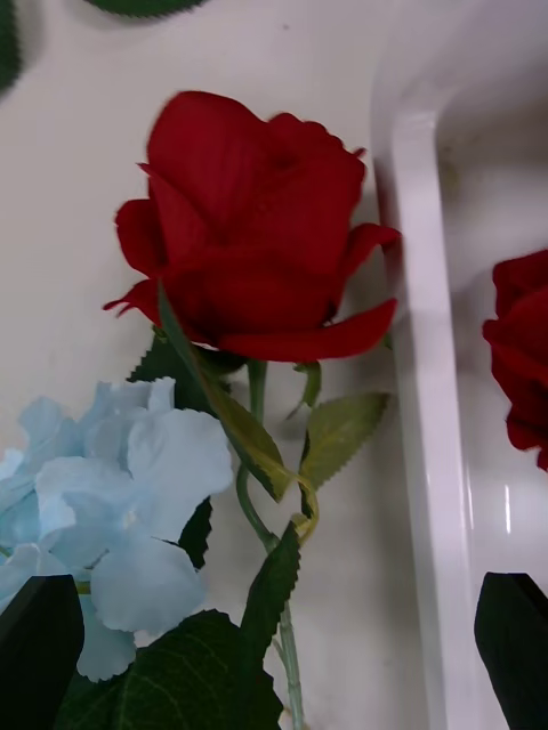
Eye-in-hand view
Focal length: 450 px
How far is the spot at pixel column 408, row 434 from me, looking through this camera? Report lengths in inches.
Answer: 6.1 in
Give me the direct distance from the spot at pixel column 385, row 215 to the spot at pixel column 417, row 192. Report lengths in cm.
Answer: 1.3 cm
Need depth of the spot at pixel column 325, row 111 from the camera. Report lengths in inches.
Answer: 6.4 in
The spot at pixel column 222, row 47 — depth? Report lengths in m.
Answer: 0.162 m
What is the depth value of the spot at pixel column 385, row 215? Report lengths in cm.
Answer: 13.9 cm
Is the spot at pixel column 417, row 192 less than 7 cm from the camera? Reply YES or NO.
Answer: NO
